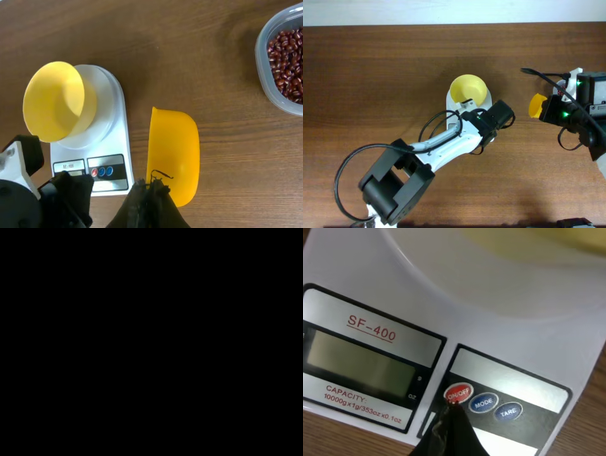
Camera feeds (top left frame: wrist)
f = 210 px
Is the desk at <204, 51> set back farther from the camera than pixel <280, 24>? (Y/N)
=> Y.
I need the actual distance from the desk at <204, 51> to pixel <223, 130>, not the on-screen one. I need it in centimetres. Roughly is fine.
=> 12 cm.
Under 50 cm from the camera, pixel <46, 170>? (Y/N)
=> Y.
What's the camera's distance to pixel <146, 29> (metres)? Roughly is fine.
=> 0.36 m.
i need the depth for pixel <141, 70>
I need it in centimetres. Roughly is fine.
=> 35 cm.
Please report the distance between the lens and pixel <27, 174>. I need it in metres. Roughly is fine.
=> 0.21 m.
